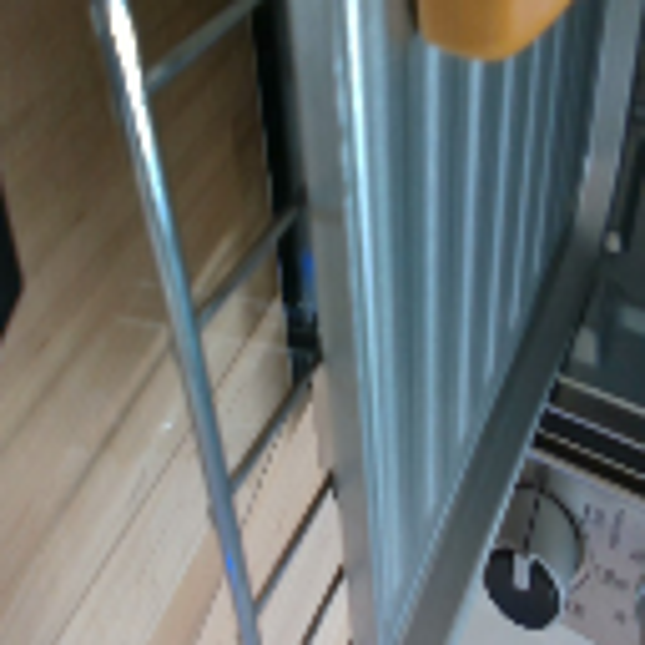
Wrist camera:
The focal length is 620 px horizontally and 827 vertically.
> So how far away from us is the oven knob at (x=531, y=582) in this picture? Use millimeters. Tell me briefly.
242 mm.
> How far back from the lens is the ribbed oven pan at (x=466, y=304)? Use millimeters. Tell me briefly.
165 mm or so.
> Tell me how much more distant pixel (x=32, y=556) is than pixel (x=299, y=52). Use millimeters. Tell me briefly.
Just about 89 mm.
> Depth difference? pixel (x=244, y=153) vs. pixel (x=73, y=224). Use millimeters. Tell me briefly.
65 mm, approximately.
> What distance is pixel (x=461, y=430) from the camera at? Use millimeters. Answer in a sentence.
It's roughly 187 mm from the lens.
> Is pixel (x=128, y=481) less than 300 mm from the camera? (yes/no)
yes
